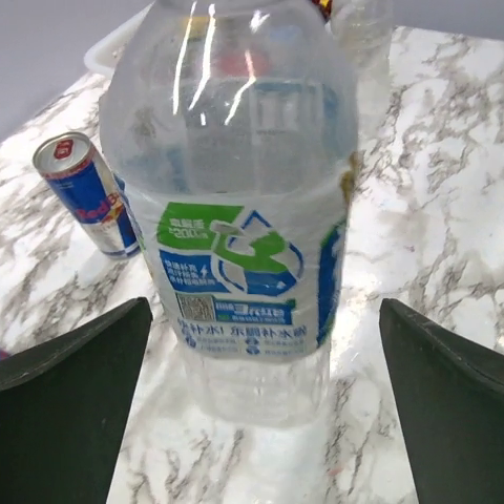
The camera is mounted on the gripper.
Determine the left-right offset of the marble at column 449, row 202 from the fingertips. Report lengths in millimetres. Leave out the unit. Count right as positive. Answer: 190
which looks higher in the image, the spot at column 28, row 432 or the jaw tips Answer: the jaw tips
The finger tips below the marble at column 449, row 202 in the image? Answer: yes
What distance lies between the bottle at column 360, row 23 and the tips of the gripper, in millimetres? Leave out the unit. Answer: 363
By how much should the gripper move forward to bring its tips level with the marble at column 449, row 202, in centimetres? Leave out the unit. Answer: 25.1
